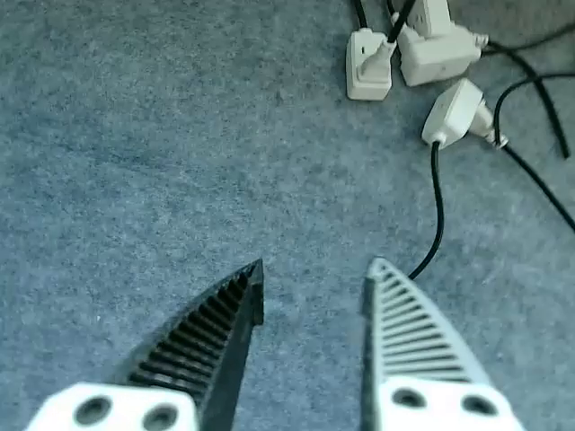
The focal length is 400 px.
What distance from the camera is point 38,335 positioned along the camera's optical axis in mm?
250

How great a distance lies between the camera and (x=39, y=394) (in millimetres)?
243

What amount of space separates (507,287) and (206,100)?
0.254 meters

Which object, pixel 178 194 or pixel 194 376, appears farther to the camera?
pixel 178 194

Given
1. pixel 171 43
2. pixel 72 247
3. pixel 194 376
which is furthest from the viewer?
pixel 171 43

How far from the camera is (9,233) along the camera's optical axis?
0.262 m

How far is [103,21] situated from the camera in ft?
1.006

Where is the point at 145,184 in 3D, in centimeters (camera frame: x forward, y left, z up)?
(27.9, 9.7, 2.2)

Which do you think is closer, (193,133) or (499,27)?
(193,133)

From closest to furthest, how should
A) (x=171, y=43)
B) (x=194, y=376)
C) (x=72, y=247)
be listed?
1. (x=194, y=376)
2. (x=72, y=247)
3. (x=171, y=43)

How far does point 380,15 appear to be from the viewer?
33.7 centimetres

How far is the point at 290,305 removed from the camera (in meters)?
0.269

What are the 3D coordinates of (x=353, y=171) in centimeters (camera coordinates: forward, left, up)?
(29.8, -4.8, 3.3)

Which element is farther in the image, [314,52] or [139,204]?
[314,52]

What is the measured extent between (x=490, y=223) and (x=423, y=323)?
0.232m

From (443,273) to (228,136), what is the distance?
18.0cm

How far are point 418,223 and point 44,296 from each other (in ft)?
0.831

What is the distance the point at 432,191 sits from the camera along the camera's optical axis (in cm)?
29.9

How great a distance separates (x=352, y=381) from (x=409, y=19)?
27.2 centimetres

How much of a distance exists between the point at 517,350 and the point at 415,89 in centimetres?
20.5

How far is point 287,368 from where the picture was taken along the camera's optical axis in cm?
26.0

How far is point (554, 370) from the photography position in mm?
275

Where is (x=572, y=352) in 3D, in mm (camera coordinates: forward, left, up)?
(279, -196, -94)
